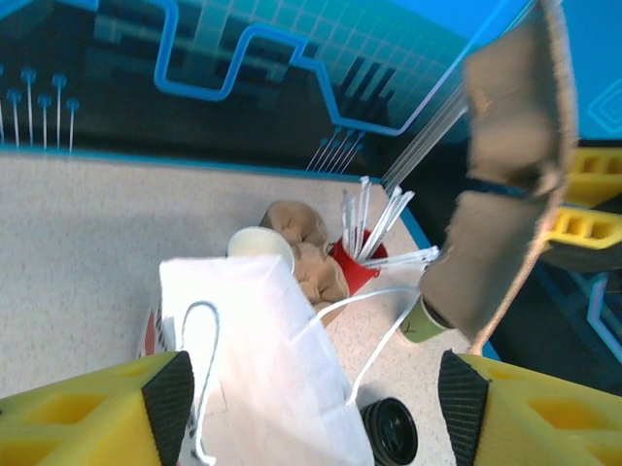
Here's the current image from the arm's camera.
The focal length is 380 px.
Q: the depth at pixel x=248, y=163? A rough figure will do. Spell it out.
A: eighty-five centimetres
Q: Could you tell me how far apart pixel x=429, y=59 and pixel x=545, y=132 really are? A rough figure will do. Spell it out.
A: seventy centimetres
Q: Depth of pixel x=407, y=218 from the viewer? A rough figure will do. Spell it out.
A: one hundred three centimetres
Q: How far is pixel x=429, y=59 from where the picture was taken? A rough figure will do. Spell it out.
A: seventy-nine centimetres
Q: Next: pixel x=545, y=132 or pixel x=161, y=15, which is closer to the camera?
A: pixel x=545, y=132
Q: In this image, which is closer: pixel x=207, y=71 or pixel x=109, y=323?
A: pixel x=109, y=323
